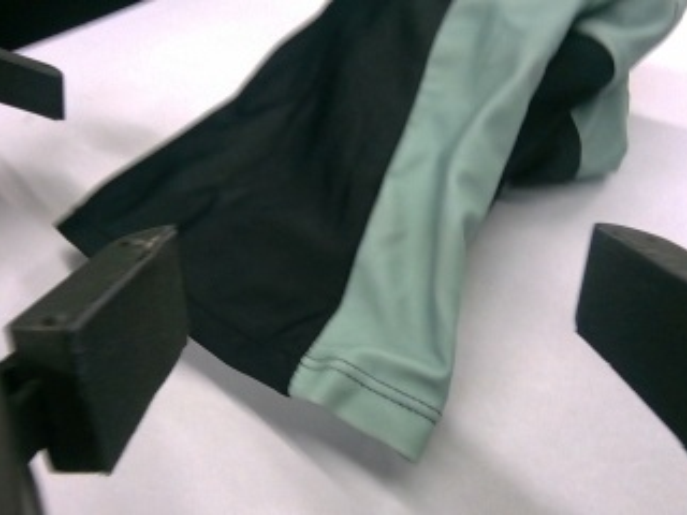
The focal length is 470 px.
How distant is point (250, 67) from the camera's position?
34.5cm

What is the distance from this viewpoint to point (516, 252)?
19.1cm

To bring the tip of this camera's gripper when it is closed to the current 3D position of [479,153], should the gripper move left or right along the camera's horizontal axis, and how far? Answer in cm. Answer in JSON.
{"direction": "right", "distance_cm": 3.5}

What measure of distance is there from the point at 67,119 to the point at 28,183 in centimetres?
7.7

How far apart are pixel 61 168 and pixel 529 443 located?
291 millimetres

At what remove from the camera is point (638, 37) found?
0.543ft

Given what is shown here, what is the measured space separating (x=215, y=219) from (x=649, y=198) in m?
0.188

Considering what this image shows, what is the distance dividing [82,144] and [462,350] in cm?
27.2

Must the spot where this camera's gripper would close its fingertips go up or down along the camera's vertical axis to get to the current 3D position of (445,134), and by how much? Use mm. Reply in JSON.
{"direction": "up", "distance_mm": 50}

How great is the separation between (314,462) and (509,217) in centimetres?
13.0

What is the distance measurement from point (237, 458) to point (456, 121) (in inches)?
5.33

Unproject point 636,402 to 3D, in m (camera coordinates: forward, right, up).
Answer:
(0.142, 0.090, -0.045)

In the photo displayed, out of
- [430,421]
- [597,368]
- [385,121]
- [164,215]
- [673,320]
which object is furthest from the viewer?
[164,215]

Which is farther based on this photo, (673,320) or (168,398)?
(168,398)

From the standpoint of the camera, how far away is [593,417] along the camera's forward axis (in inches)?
5.55

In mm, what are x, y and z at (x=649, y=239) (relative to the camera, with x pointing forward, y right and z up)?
(87, 58, 3)

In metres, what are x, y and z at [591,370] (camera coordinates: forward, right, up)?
(0.151, 0.081, -0.037)

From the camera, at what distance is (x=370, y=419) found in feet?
0.429

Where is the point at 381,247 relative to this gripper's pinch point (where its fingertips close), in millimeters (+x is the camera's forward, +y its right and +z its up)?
(42, 2, 10)

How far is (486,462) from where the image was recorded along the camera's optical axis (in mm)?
136

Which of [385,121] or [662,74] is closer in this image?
[385,121]

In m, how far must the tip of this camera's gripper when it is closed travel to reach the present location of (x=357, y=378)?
0.037

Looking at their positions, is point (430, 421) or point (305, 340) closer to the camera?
point (430, 421)

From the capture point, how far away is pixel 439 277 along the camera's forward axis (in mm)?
143

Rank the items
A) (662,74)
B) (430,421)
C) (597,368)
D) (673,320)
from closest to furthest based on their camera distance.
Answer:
(673,320) → (430,421) → (597,368) → (662,74)

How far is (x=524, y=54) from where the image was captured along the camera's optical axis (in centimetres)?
15.8

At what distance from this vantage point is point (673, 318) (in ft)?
0.247
